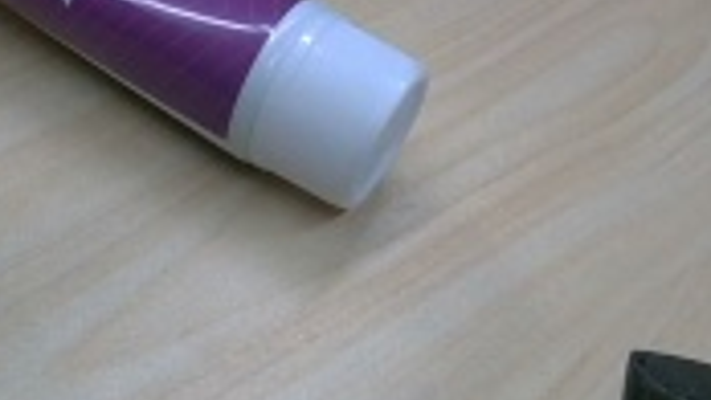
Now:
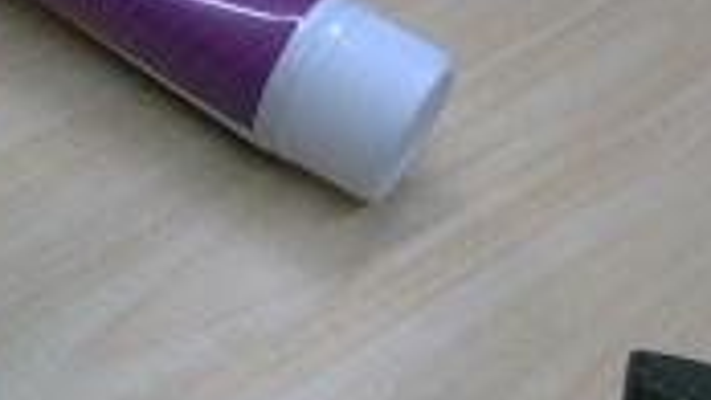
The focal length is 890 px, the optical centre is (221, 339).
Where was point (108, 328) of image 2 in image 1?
[83, 339]
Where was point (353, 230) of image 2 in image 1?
[329, 238]
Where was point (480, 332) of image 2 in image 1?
[456, 338]
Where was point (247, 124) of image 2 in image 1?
[221, 133]
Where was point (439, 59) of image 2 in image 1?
[412, 67]
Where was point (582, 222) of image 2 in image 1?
[558, 227]
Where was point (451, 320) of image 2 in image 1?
[427, 326]
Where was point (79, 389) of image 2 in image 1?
out of view
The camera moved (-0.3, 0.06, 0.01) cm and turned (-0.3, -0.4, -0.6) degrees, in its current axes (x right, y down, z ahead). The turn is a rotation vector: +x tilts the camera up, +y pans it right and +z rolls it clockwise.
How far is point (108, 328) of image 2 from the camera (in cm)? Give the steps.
In image 1: (83, 339)
Lens distortion: small
Corrected for the turn = (83, 339) rotated by (0.3, 0.4, 0.6) degrees = (89, 333)
Parallax in x = 89 - 108 = -19 px
Pixels from centre = 89 - 221 = -132 px
Depth = (focal length * move right - pixels from centre * move ahead) / parallax = (890 * (-0.3) - (-132) * 0.01) / (-19) = (-267 - (-1.32)) / (-19) = -265.68 / (-19) = 14.0 cm
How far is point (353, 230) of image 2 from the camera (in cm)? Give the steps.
In image 1: (329, 238)
Lens distortion: small
Corrected for the turn = (329, 238) rotated by (0.3, 0.4, 0.6) degrees = (336, 234)
Parallax in x = 336 - 353 = -17 px
Pixels from centre = 336 - 221 = 115 px
Depth = (focal length * move right - pixels from centre * move ahead) / parallax = (890 * (-0.3) - 115 * 0.01) / (-17) = (-267 - 1.15) / (-17) = -268.15 / (-17) = 15.8 cm
